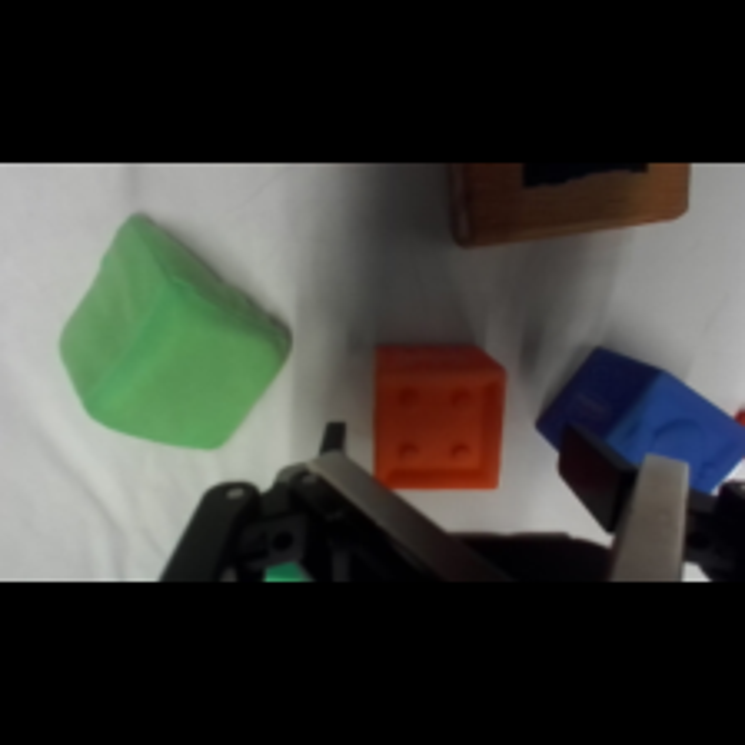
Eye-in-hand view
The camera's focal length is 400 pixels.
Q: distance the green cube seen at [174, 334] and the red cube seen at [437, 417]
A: about 0.116 m
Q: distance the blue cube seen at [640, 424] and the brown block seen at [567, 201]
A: about 0.099 m
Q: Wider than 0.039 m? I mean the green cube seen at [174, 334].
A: yep
